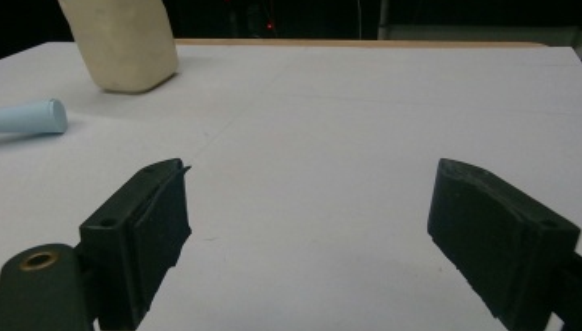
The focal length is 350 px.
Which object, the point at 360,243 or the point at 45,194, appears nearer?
the point at 360,243

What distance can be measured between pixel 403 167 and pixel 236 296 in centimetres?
13.4

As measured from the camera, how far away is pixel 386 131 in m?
0.27

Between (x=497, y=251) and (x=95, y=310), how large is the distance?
83mm

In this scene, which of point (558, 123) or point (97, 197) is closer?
point (97, 197)

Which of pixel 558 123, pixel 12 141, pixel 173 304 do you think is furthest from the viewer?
pixel 12 141

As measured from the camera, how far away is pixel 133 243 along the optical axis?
0.07 m

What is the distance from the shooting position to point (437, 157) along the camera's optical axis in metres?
0.23

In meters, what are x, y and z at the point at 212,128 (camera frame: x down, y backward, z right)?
(-0.031, -0.296, -0.067)

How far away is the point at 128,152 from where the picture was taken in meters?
0.28

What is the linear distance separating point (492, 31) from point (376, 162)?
5.260 feet

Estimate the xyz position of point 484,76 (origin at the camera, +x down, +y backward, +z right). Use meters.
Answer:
(-0.083, -0.332, 0.180)

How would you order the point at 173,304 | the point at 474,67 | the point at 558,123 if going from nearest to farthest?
the point at 173,304, the point at 558,123, the point at 474,67

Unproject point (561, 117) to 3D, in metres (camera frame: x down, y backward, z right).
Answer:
(-0.035, -0.262, 0.198)

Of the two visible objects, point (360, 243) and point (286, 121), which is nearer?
point (360, 243)

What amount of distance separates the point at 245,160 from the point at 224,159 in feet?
0.05

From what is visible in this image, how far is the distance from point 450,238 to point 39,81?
1.749 feet

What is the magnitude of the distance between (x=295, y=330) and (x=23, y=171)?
25.3cm

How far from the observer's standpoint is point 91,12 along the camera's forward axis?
32.7cm

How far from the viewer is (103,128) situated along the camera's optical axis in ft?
1.04

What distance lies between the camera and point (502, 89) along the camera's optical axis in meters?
0.31

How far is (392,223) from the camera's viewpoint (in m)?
0.19

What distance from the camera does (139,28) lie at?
345 millimetres
